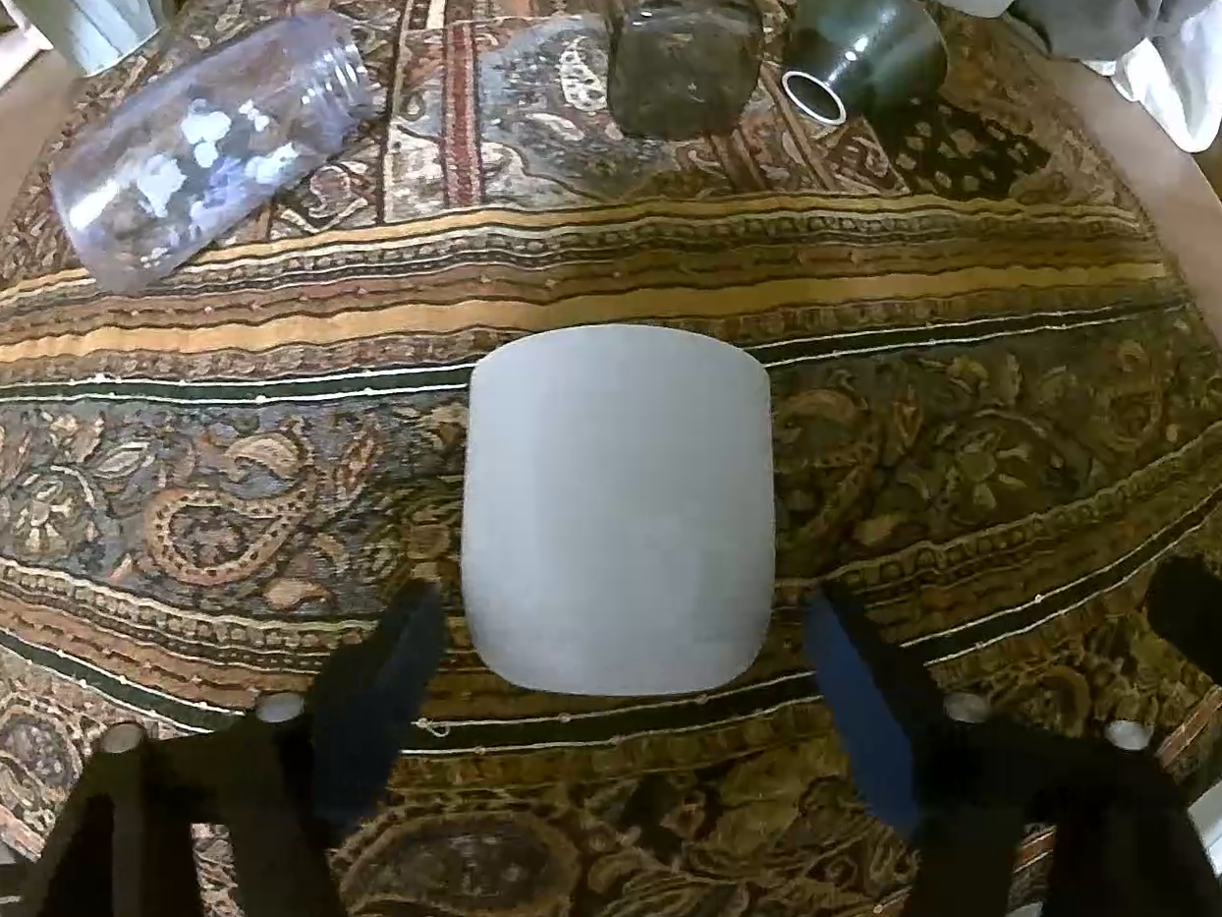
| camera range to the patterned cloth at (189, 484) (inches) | 6.3 |
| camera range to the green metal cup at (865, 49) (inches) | 7.6 |
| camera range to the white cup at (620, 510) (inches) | 4.0 |
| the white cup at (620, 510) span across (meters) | 0.060 |
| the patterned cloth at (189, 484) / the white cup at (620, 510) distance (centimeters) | 15.3 |
